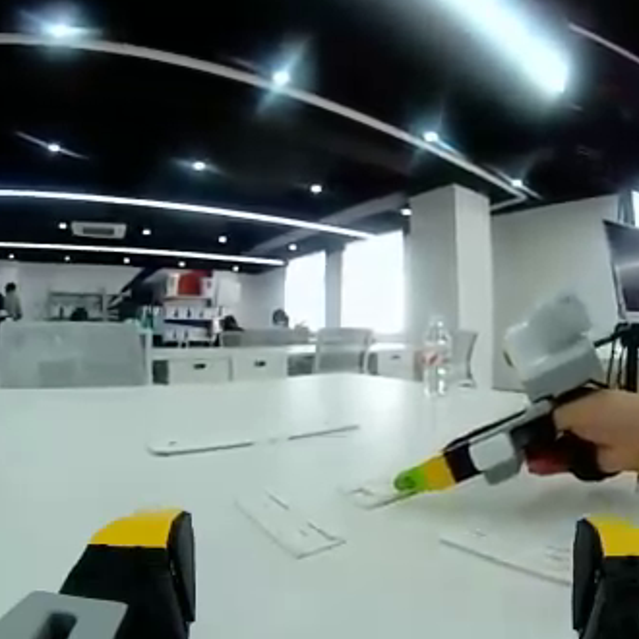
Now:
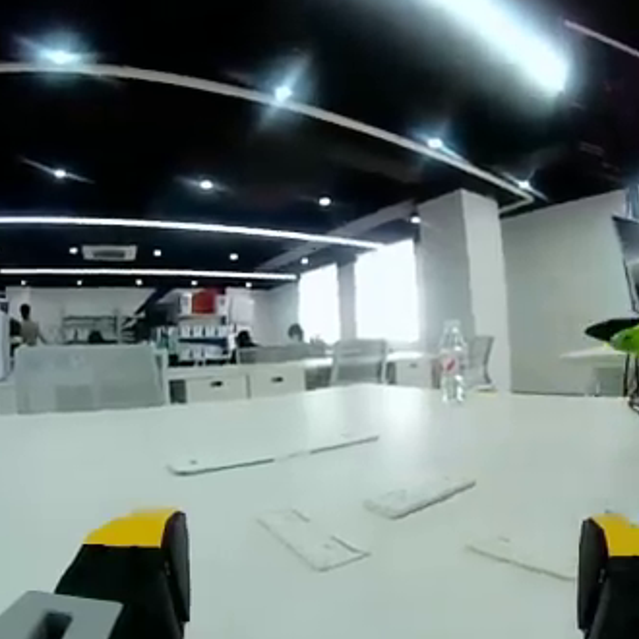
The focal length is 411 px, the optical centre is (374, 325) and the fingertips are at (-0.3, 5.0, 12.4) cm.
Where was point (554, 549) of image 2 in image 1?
[528, 546]
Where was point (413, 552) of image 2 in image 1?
[390, 543]
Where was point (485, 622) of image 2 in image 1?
[458, 614]
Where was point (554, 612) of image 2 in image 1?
[528, 608]
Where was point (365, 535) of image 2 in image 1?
[343, 523]
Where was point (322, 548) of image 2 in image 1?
[300, 535]
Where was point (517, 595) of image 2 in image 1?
[496, 590]
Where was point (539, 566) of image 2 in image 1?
[513, 561]
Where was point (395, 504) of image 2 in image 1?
[375, 494]
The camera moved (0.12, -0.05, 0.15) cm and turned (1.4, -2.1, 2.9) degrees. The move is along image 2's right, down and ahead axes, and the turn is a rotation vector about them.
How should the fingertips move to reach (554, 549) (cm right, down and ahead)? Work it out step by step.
Match in image 1: (528, 546)
Lens distortion: too large to triangulate
Estimated depth: about 22.0 cm
Right of the camera: about 11.8 cm
Down from the camera: about 14.7 cm
Offset = (right, down, depth) - fingertips = (11.8, 14.7, 22.0) - (-0.3, 5.0, 12.4) = (12.1, 9.7, 9.6) cm
Between the fingers? no
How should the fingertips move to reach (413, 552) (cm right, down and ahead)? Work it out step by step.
Match in image 1: (390, 543)
Lens distortion: too large to triangulate
Estimated depth: about 24.4 cm
Right of the camera: about 2.6 cm
Down from the camera: about 15.3 cm
Offset = (right, down, depth) - fingertips = (2.6, 15.3, 24.4) - (-0.3, 5.0, 12.4) = (2.9, 10.3, 12.0) cm
Between the fingers? no
